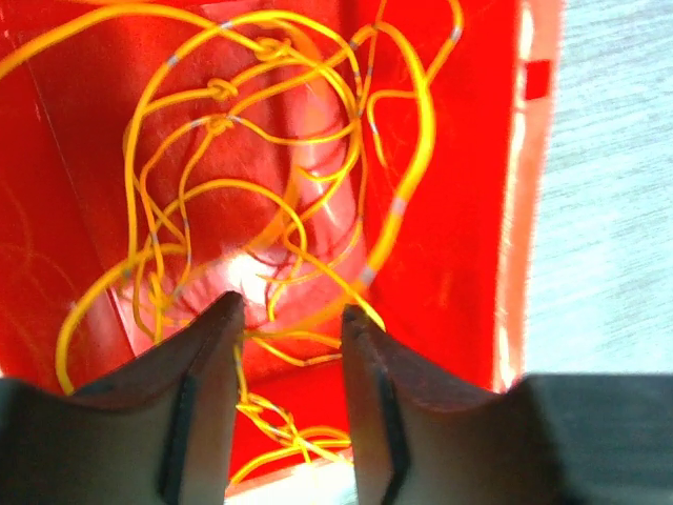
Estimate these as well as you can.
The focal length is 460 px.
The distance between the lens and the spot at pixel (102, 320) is 146mm.
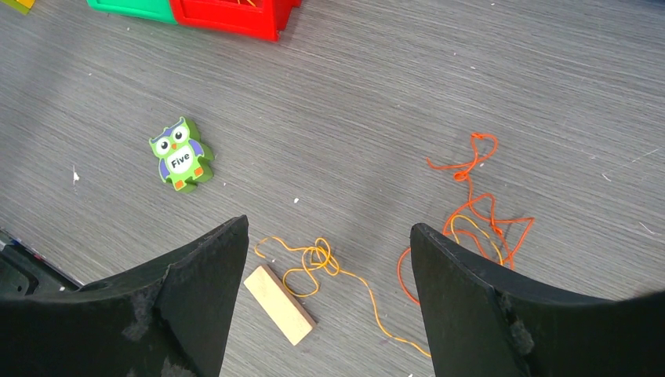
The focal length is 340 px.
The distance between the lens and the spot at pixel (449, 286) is 100mm.
